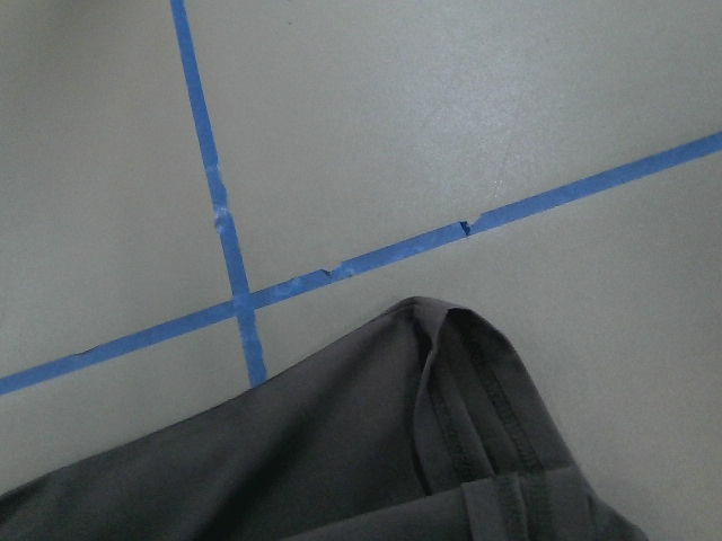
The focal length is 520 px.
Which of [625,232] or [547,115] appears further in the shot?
[547,115]

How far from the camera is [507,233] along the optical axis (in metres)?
0.275

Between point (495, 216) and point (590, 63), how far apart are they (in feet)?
0.369

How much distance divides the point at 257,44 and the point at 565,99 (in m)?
0.203

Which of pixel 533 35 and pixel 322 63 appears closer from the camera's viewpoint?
pixel 533 35

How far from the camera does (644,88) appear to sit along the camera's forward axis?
11.44 inches

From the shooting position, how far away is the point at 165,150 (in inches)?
13.18

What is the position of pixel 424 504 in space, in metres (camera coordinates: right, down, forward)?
(0.026, 0.099, 0.220)

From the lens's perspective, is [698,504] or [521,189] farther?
[521,189]

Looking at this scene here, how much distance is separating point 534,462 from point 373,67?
0.245 metres

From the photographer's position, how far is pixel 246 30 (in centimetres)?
36.0

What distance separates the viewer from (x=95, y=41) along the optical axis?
38.3 centimetres

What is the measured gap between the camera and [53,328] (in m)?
0.303

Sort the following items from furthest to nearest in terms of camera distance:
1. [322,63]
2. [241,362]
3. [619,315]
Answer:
[322,63]
[241,362]
[619,315]

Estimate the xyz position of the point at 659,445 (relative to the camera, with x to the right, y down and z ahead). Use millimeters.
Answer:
(130, 77, 227)

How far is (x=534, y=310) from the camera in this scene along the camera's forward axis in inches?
10.14

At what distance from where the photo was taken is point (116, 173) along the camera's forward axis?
33.6 cm

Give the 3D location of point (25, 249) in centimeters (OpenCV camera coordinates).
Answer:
(-21.2, -1.2, 32.7)

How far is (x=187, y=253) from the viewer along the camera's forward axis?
0.305 meters

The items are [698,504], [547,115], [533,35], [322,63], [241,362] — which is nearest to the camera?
[698,504]

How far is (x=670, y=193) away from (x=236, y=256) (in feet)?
0.768

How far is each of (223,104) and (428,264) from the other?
6.90 inches
